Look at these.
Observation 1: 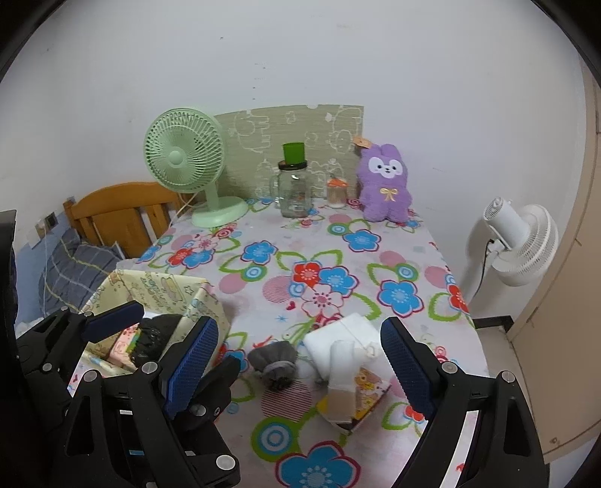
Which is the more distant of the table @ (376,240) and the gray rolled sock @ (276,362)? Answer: the table
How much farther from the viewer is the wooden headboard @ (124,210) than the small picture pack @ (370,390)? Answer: roughly 548 millimeters
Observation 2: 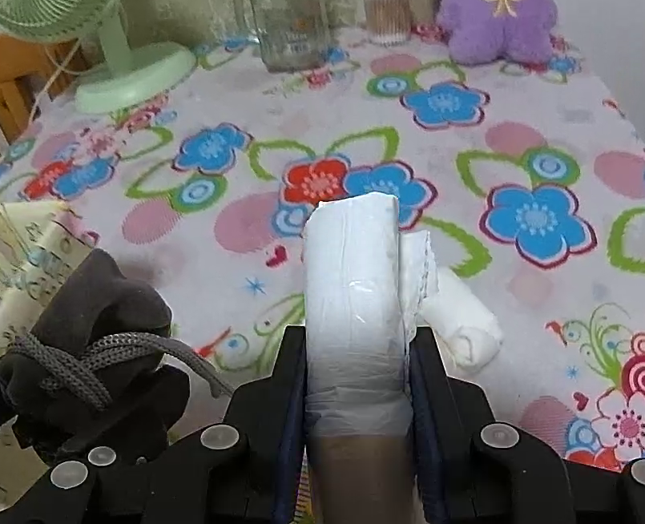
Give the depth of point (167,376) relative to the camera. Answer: roughly 137 millimeters
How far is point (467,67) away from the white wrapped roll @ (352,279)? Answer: roughly 453 millimeters
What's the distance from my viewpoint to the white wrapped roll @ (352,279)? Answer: roughly 112 millimeters
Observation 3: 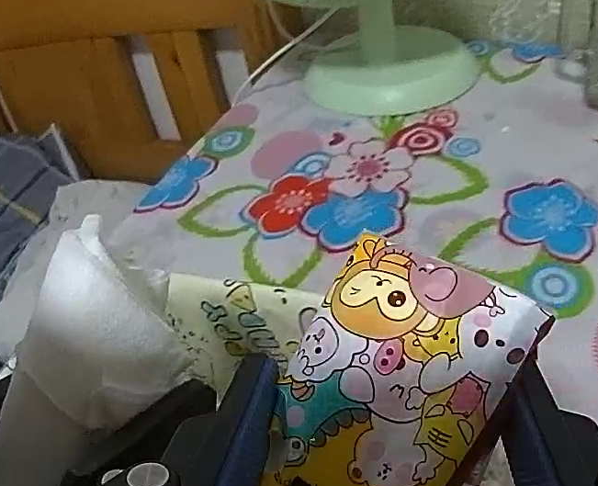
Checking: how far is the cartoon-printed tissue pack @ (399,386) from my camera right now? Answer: roughly 107 millimeters
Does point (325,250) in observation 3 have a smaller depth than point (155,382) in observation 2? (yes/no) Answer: no
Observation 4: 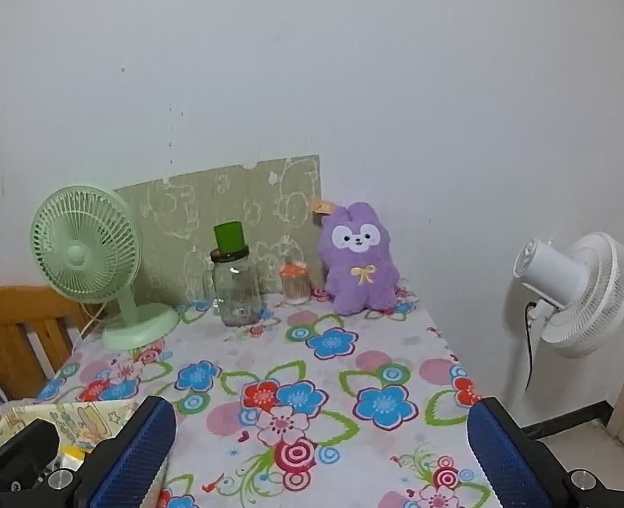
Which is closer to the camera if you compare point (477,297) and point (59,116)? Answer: point (59,116)
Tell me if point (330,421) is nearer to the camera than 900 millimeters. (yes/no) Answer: yes
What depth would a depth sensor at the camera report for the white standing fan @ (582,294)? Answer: roughly 608 millimeters
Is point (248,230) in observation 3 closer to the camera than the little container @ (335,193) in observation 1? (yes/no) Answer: yes
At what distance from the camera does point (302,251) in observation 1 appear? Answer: roughly 465 millimeters
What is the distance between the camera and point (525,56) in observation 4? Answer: roughly 661 millimeters
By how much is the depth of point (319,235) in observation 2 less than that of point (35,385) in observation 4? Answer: 698 millimeters
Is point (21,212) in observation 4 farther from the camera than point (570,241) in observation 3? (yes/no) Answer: yes
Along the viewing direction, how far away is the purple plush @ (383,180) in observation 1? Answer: roughly 516 millimeters
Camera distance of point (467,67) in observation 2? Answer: roughly 484 millimeters
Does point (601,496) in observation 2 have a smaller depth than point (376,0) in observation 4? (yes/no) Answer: yes
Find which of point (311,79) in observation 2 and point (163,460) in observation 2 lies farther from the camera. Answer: point (311,79) in observation 2
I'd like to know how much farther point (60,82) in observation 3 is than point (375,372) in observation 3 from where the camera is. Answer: roughly 770 millimeters
